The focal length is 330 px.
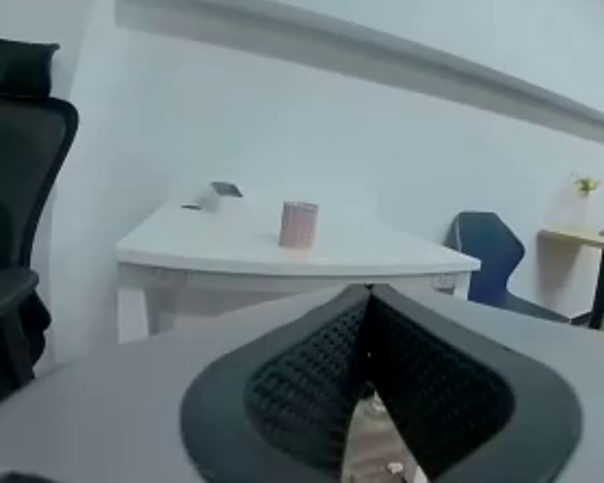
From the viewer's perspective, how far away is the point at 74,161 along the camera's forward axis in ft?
3.231

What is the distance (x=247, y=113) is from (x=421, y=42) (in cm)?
76.0

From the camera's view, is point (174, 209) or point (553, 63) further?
point (553, 63)

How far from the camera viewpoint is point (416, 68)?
49.89 inches

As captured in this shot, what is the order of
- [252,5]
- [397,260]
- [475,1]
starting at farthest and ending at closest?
[475,1] → [252,5] → [397,260]

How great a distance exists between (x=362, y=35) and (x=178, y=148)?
2.775 ft

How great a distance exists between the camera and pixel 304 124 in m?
1.222

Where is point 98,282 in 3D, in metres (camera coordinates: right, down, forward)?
(-0.739, 0.188, 1.200)

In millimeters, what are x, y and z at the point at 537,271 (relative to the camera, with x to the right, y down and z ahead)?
(1394, 280, 1752)

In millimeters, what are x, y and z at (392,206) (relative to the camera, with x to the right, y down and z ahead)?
(391, -138, 1396)

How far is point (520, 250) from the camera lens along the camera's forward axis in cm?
150.2

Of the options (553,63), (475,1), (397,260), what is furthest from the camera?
(553,63)

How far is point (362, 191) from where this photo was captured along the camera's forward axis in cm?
134.4

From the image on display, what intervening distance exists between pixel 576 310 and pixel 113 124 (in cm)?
293.4

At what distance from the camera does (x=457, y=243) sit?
140.3cm

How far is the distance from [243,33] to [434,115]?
0.927 meters

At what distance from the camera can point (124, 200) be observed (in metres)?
1.150

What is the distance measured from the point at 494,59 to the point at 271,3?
105.9 centimetres

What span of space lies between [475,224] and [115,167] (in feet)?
5.102

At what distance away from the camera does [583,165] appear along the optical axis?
67.04 inches

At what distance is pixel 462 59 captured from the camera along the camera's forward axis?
1160 mm

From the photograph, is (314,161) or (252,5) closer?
(252,5)

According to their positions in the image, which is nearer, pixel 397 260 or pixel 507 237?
pixel 397 260
